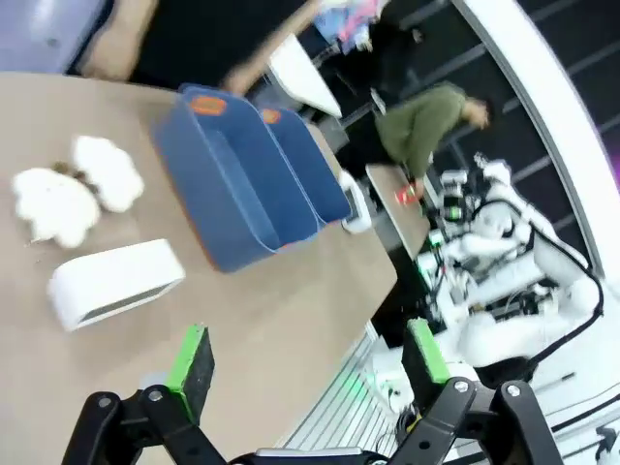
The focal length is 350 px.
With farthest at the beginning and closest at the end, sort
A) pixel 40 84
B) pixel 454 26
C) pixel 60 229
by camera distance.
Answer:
pixel 454 26, pixel 40 84, pixel 60 229

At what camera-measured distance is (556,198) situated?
3.459m

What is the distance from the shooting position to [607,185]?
2951mm

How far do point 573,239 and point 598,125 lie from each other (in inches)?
55.79

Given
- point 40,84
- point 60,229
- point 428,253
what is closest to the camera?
point 60,229

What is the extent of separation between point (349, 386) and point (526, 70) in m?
4.170

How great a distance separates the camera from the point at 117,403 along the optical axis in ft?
0.277

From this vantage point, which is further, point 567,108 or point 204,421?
point 567,108

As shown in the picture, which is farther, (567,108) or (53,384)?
(567,108)

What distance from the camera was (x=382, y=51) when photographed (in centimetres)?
336.8

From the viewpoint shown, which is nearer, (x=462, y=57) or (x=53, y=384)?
(x=53, y=384)

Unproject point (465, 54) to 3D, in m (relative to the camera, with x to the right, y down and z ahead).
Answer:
(1.950, -2.290, 3.684)

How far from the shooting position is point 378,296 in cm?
92.9

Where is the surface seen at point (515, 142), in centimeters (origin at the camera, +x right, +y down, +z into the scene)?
(247.9, -114.0, 361.8)

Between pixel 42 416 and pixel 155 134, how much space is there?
0.416 metres

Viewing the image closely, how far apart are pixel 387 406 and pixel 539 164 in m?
3.826

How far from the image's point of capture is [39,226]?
270 millimetres

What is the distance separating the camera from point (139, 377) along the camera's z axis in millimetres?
318

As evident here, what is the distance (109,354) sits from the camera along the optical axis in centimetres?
30.3

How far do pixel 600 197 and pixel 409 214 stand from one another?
272.2 centimetres

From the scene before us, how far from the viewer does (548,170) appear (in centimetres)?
346.0

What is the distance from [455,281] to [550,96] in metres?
2.661

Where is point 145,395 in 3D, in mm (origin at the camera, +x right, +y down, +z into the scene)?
(-49, 47, 90)
